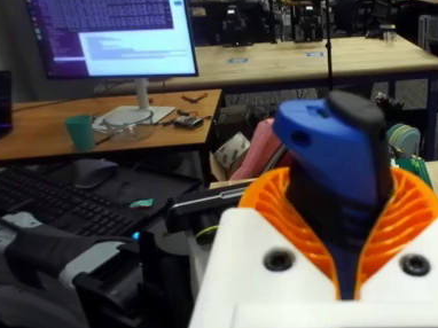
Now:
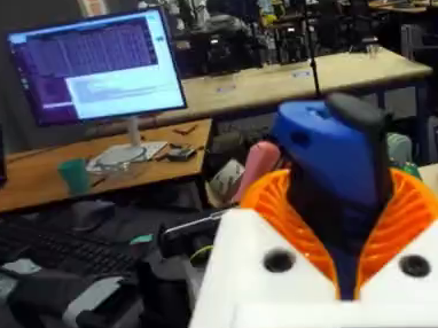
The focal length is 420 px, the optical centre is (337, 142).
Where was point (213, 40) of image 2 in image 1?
[230, 10]
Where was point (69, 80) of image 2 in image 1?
[82, 36]
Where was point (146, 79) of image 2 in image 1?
[159, 43]
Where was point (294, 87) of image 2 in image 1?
[306, 67]
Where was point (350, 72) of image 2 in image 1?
[364, 58]
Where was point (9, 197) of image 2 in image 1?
[14, 146]
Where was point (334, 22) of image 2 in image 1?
[352, 5]
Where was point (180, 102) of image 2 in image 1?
[191, 69]
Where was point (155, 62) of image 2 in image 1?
[170, 26]
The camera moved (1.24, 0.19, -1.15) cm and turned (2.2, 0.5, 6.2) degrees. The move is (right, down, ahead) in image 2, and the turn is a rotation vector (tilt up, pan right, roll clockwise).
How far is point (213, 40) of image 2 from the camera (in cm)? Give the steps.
Same point in image 1: (230, 10)
Lens distortion: small
Corrected for the turn = (230, 10) rotated by (-2.2, -0.5, -6.2) degrees = (215, 40)
Parallax in x = 215 − 213 = 2 px, too small to triangulate
Depth by eye ≈ 308.3 cm
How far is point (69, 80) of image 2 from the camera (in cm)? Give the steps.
Same point in image 1: (82, 36)
Lens distortion: small
Corrected for the turn = (82, 36) rotated by (-2.2, -0.5, -6.2) degrees = (70, 81)
Parallax in x = 70 − 69 = 1 px, too small to triangulate
Depth by eye ≈ 153.8 cm
